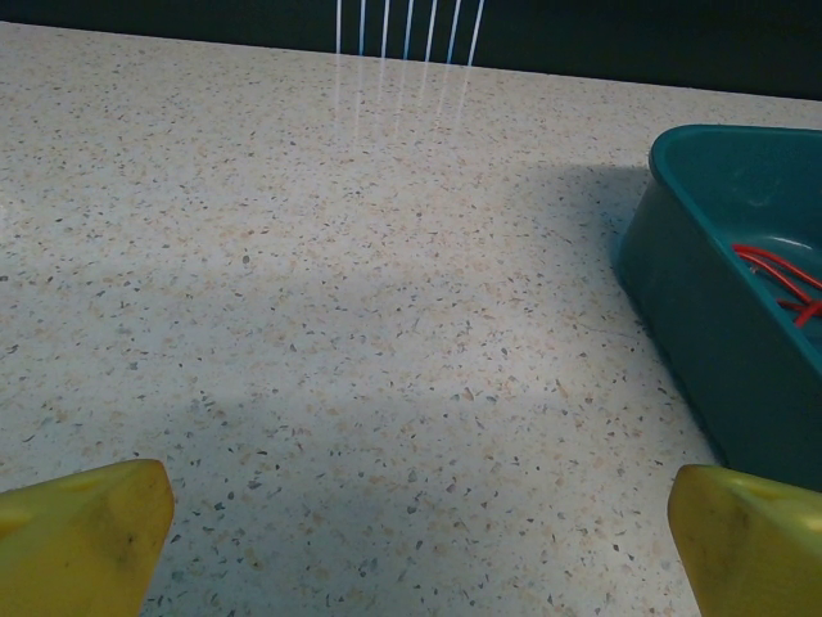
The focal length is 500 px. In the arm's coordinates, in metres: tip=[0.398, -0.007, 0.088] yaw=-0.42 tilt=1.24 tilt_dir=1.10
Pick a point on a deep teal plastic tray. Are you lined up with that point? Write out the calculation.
Deep teal plastic tray: pixel (728, 185)
Spot straight below the gripper: (382, 600)
Offset right in the picture ~ 0.169 m
Offset up in the picture ~ 0.190 m
Picture right, in the arm's axes = (cos(yaw), sin(yaw)) = (cos(-0.42), sin(-0.42)) = (0.913, -0.408)
Picture up, in the arm's axes = (-sin(yaw), cos(yaw)) = (0.408, 0.913)
Move = offset right * picture right + offset up * picture up = 0.169 * (0.913, -0.408) + 0.190 * (0.408, 0.913) = (0.232, 0.105) m
Goal = tip + move = (0.398, -0.007) + (0.232, 0.105) = (0.630, 0.098) m
Length of the move = sqrt(0.232**2 + 0.105**2) = 0.255 m
Lined up (within 0.02 m)? 0.255 >= 0.02, so no
